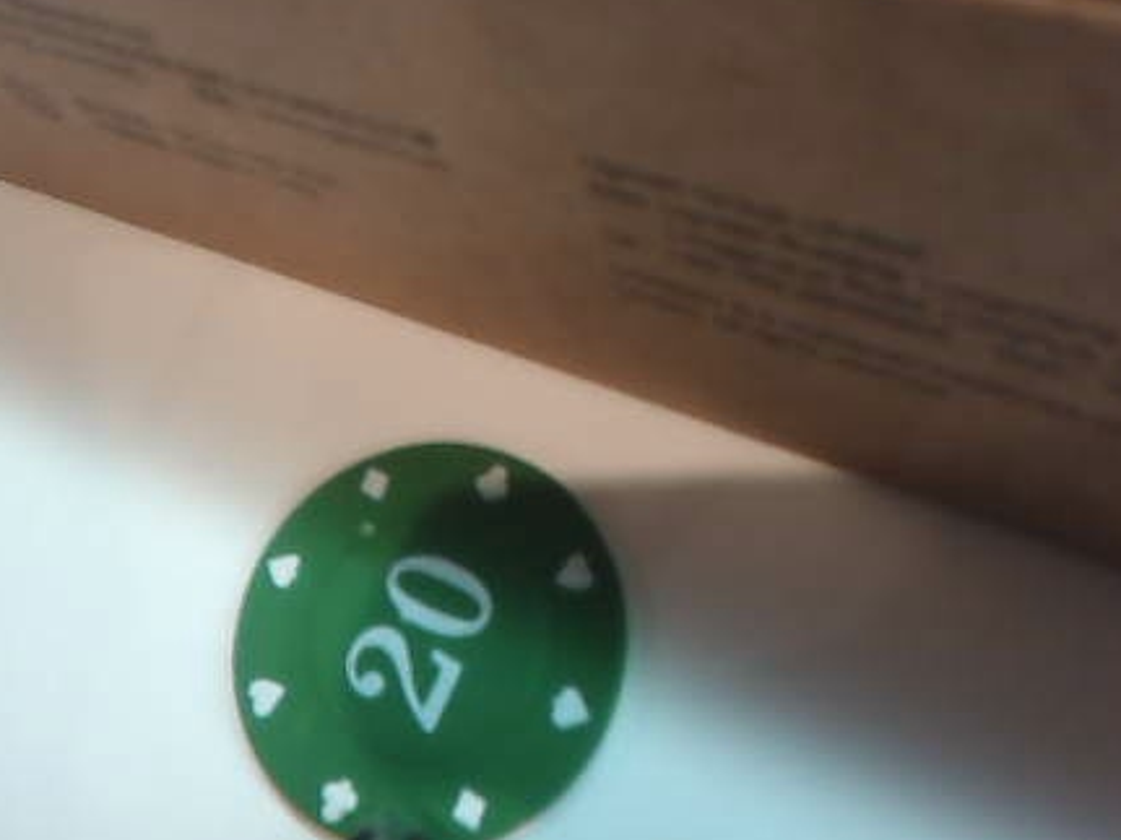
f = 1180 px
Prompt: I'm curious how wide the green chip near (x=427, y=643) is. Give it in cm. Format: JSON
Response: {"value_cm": 3.9}

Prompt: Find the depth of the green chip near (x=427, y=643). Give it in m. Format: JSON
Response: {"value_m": 0.113}

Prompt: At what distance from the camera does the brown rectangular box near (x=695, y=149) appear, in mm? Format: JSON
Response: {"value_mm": 73}

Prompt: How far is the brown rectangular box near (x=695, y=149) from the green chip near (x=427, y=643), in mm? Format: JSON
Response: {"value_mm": 60}

